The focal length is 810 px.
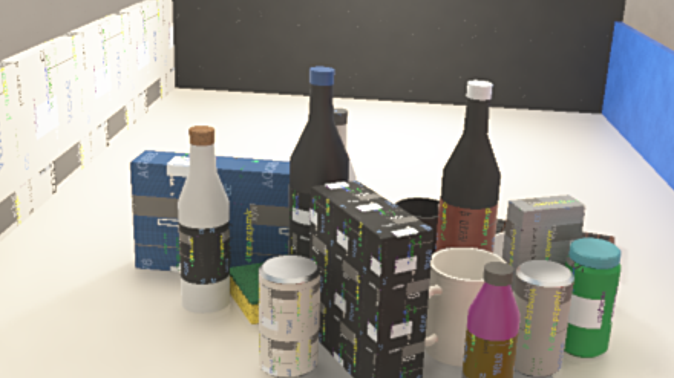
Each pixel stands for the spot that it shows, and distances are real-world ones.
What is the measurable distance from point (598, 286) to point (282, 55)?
1.352 metres

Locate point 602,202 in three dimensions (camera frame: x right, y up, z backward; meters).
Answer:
(0.493, -0.026, -1.464)

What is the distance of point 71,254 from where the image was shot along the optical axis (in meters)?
1.204

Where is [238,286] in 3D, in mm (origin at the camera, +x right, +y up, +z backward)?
(-123, -124, -1054)

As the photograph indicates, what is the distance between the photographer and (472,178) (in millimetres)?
985

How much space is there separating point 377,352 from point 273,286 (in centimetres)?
13.0

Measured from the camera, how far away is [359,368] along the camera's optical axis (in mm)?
895

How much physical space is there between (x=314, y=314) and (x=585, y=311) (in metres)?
0.316

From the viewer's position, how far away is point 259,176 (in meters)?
1.092

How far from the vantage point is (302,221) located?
1047 millimetres

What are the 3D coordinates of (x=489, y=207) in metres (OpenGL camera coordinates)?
(0.190, -0.023, -1.002)

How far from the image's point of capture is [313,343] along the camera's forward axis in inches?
35.78

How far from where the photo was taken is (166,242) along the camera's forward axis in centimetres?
114.4

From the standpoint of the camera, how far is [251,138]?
5.799ft

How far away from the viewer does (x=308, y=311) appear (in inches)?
34.96
